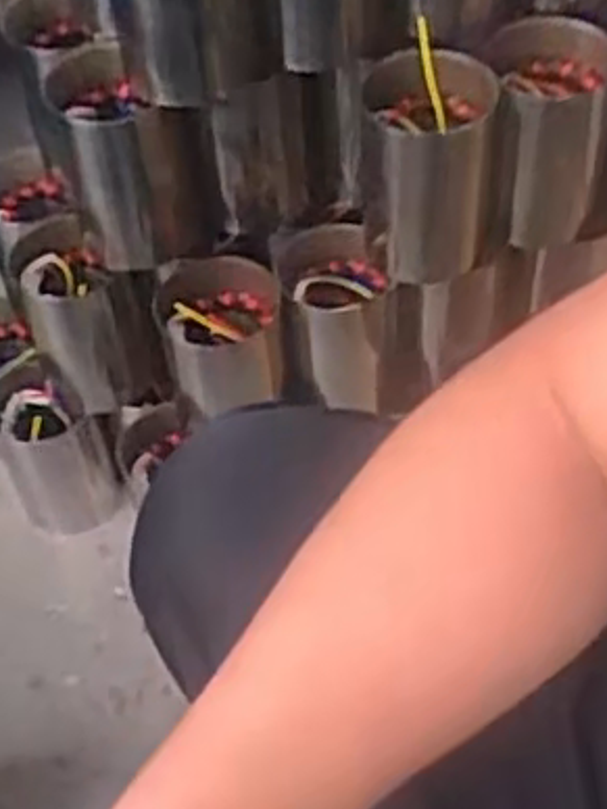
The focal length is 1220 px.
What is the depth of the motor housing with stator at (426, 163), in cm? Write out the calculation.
Edges: (436, 49), (436, 283)
Actual span ≈ 16.7 cm
Span in pixels = 283 − 49 = 234 px
Depth = focal length × actual span ÷ span in pixels = 1220 × 16.7 ÷ 234 = 87.1 cm
